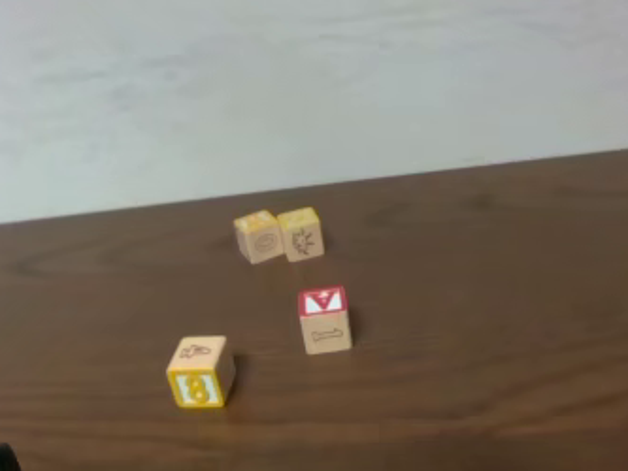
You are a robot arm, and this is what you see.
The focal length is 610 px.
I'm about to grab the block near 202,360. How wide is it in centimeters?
3.9
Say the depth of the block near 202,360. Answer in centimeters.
35.2
